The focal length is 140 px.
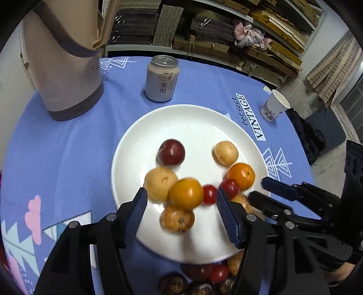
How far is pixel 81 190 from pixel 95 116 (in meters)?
0.15

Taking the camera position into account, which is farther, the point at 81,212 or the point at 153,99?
the point at 153,99

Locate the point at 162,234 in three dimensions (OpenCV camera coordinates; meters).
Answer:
(-0.025, 0.103, 0.159)

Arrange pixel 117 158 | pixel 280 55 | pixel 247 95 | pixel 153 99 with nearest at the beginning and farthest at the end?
1. pixel 117 158
2. pixel 153 99
3. pixel 247 95
4. pixel 280 55

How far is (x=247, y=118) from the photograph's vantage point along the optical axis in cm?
33.3

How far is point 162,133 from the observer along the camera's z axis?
9.19 inches

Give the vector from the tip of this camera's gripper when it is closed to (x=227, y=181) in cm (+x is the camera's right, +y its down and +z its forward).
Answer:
(6.3, 0.2, 5.4)

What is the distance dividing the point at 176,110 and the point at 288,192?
0.22m

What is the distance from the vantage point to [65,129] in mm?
202

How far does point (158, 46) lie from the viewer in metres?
0.89

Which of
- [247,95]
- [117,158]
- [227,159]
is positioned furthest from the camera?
[247,95]

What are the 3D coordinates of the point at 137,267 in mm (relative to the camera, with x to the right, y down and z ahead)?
(-61, 156, 138)

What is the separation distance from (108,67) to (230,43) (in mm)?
1096

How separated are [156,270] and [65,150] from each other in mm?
245

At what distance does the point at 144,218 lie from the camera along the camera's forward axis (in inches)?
6.46

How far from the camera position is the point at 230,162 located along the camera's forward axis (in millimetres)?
221

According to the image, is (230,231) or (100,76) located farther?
(100,76)

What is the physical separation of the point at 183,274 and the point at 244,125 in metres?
0.34

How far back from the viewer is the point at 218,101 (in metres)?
0.33

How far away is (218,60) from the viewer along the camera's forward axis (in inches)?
39.76

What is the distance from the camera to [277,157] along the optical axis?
0.30m

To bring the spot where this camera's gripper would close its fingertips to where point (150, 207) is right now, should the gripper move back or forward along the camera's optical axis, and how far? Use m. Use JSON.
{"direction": "forward", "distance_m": 0.047}

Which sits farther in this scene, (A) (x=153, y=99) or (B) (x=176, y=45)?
(B) (x=176, y=45)

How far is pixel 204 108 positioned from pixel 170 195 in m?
0.18

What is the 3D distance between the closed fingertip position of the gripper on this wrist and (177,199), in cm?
1.4

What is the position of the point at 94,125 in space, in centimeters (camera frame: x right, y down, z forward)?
(-16.7, -5.6, 22.3)

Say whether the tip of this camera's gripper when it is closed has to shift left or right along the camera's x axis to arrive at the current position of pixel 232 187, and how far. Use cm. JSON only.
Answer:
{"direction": "right", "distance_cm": 6.9}
